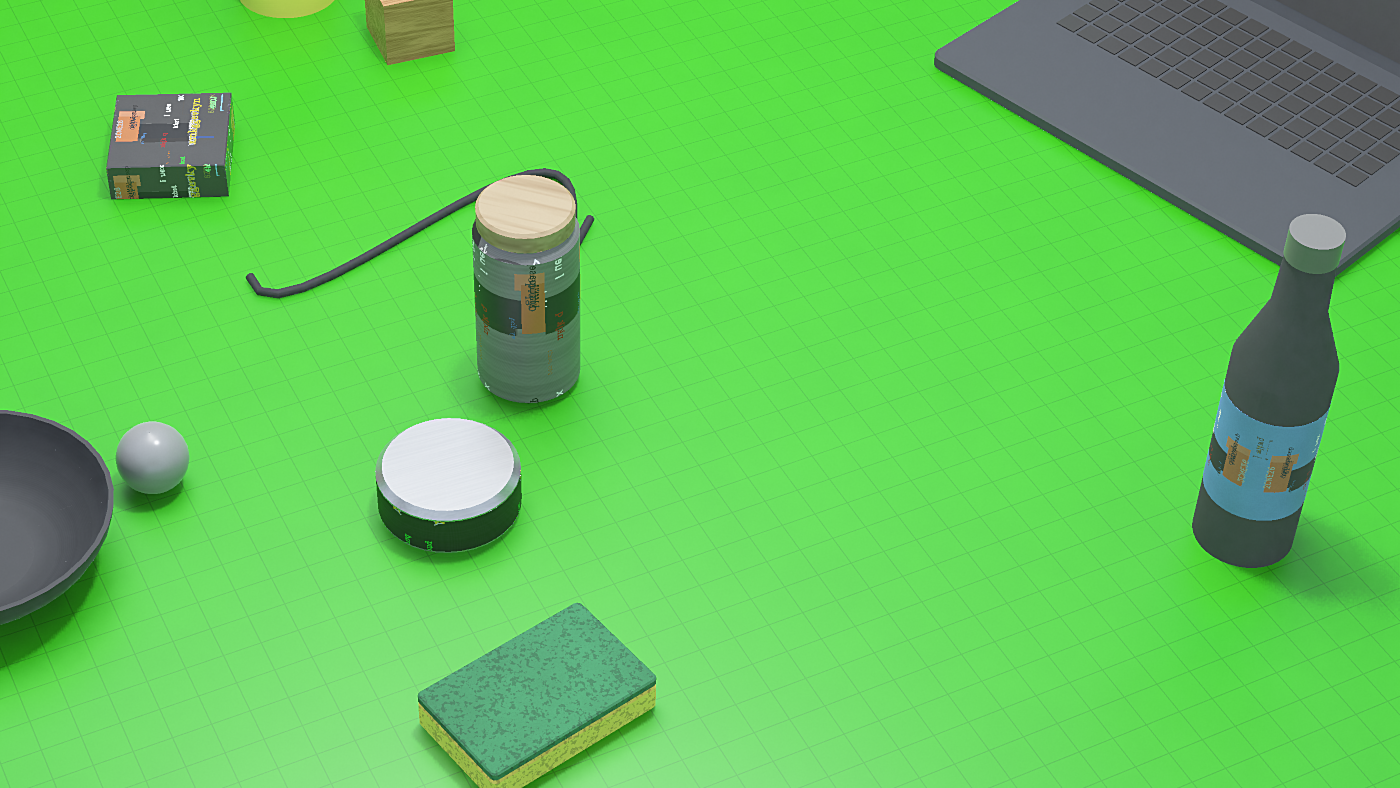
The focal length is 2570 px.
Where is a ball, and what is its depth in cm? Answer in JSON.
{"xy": [152, 457], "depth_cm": 149.7}
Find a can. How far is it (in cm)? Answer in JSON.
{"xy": [448, 485], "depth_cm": 148.9}
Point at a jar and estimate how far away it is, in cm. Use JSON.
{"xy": [527, 288], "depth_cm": 152.1}
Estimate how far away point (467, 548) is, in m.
1.49
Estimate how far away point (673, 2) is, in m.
1.91
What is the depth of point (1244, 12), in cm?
190.5
